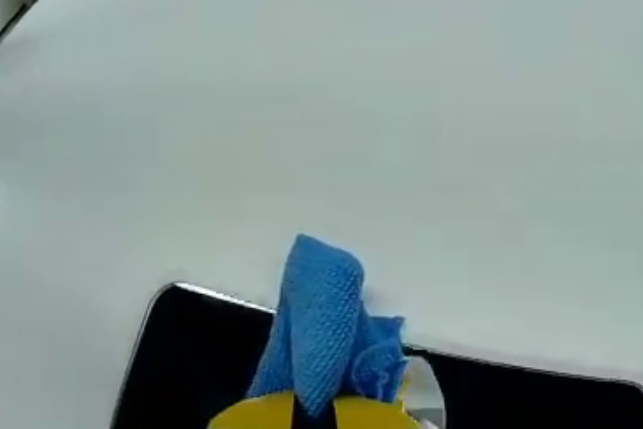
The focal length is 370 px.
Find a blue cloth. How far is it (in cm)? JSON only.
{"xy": [329, 350], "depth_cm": 9.9}
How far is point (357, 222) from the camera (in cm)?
15.4
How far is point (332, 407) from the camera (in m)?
0.09
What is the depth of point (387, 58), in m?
0.19
